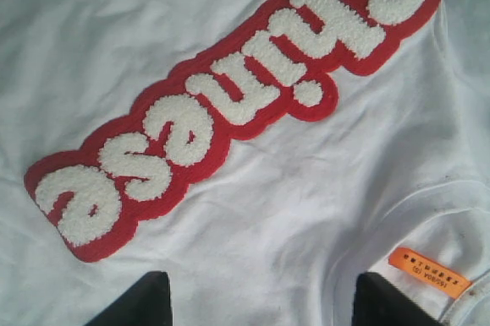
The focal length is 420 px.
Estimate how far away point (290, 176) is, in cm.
26.0
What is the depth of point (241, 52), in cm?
27.9
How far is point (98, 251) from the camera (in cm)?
23.2
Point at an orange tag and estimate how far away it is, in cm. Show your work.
Pixel: (406, 259)
Opposite edges: (393, 252), (464, 290)
Apparent span = sqrt((464 - 393)^2 + (290 - 252)^2) = 81 px
True span ≈ 4.8 cm
Depth = focal length * true span / apparent span = 420 * 4.8 / 81 = 24.9 cm
